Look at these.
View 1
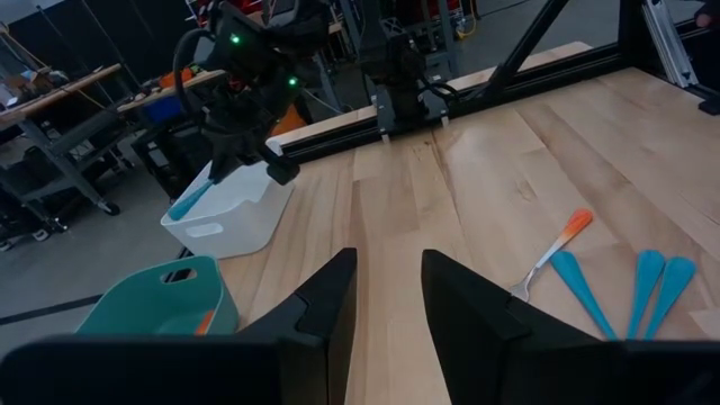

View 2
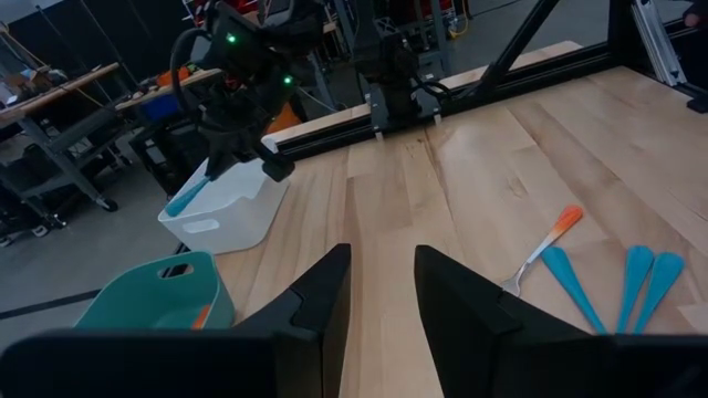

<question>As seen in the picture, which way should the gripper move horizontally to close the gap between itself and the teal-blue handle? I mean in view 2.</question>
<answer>right</answer>
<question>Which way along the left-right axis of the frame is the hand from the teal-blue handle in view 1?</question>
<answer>left</answer>
